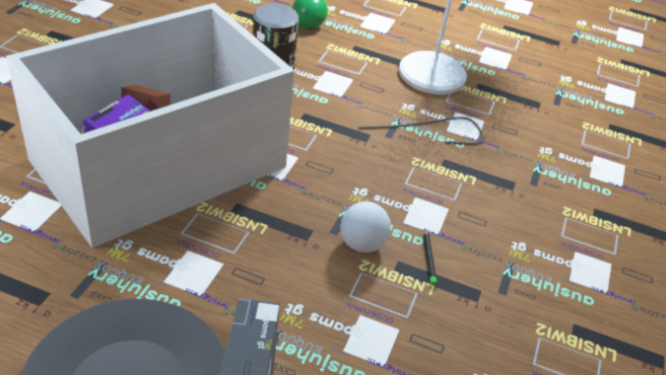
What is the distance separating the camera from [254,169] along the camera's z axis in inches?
41.89

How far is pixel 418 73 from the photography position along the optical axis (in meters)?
1.30

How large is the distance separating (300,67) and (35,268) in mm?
580

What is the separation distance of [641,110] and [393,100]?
45.7cm

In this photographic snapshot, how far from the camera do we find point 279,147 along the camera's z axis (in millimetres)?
1070

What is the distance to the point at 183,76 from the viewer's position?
113.3 centimetres

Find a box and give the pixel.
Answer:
[248,368]

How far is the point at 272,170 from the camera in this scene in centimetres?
109.1

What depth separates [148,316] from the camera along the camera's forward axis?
2.845 ft

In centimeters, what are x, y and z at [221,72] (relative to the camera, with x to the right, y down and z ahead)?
(-17.0, -17.4, 113.9)

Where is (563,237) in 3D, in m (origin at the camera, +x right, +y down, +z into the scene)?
(0.329, 0.071, 1.057)

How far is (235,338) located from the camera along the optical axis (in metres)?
0.67

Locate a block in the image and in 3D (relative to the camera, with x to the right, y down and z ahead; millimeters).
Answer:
[147, 97], at (-251, -122, 1019)

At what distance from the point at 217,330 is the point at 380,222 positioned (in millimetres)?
244

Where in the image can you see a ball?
(310, 10)

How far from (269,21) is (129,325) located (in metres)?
0.56

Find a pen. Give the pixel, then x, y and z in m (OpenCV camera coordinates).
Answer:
[430, 259], at (0.129, 0.095, 0.987)

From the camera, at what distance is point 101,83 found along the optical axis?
1048mm
